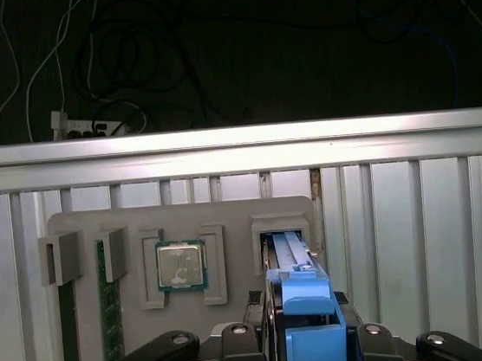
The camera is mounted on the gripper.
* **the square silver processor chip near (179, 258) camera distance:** 252 millimetres.
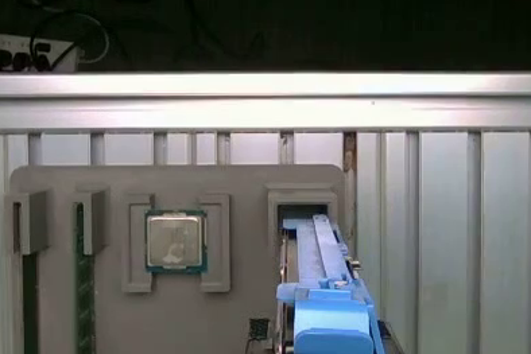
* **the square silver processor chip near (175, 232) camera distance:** 316 millimetres.
